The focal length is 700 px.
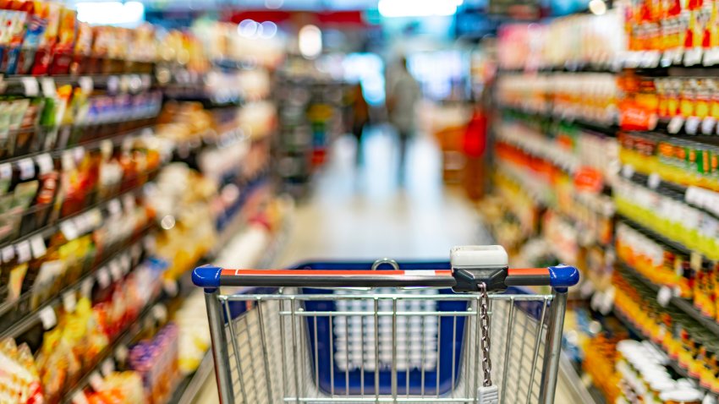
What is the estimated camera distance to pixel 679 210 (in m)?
2.75

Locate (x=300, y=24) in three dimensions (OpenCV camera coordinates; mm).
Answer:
(-1051, -3184, 12531)

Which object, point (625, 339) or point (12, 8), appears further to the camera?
point (625, 339)

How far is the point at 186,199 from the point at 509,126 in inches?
138

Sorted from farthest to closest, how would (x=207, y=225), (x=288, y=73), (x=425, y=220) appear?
(x=288, y=73) → (x=425, y=220) → (x=207, y=225)

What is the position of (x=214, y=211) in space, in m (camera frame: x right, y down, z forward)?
(-1.05, 0.07, 5.09)

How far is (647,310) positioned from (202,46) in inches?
140

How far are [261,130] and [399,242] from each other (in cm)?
192

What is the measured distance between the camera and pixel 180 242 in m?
4.15

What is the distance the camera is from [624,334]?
3.52 meters

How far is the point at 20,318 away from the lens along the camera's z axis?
2.37 meters

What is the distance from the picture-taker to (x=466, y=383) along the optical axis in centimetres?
198

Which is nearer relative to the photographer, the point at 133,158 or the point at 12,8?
the point at 12,8

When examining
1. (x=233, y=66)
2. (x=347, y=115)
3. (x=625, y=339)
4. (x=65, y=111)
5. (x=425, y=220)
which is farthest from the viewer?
(x=347, y=115)

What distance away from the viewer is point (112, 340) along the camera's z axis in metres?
3.11

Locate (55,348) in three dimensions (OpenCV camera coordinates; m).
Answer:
(-1.11, 0.53, 2.55)

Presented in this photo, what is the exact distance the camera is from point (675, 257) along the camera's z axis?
2.85 m

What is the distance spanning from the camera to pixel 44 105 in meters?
2.50

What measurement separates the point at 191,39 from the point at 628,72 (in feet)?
9.54

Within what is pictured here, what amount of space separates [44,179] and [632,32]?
8.40 feet

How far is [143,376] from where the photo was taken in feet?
9.82

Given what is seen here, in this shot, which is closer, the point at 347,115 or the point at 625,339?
the point at 625,339

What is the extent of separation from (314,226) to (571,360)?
4.56 metres
